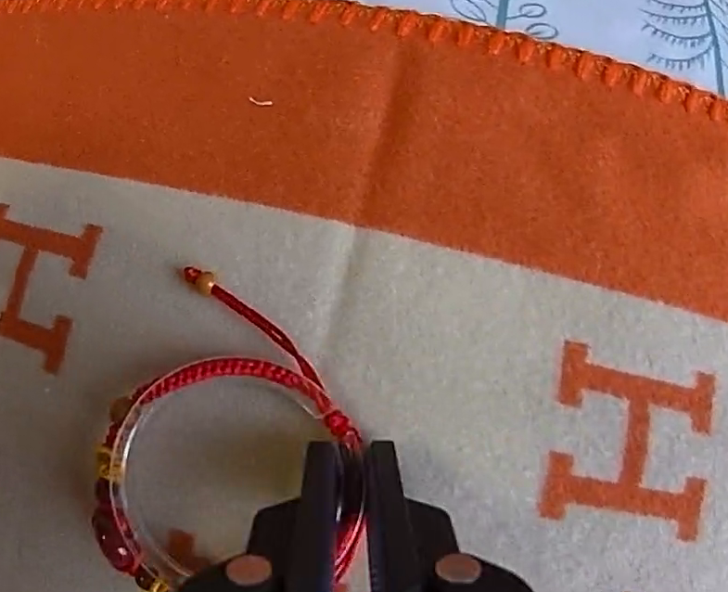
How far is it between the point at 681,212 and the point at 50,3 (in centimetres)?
23.7

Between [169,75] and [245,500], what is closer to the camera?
[245,500]

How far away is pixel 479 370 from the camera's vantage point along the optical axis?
0.438ft

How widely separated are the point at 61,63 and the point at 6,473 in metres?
0.138

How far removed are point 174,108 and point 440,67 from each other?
81 mm

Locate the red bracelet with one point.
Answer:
(236, 469)

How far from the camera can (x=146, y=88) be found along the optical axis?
16.2 cm

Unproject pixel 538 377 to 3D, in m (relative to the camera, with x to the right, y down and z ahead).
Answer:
(0.042, 0.020, 0.132)

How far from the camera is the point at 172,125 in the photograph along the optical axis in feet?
0.516

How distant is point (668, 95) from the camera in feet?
0.506

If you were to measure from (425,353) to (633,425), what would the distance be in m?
0.056

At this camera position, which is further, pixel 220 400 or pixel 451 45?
pixel 451 45

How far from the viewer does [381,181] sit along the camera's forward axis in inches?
5.85

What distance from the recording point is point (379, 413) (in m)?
0.131

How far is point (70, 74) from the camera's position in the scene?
0.547ft

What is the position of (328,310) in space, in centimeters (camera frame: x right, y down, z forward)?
(-0.9, 0.4, 13.9)

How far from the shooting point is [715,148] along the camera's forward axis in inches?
5.87
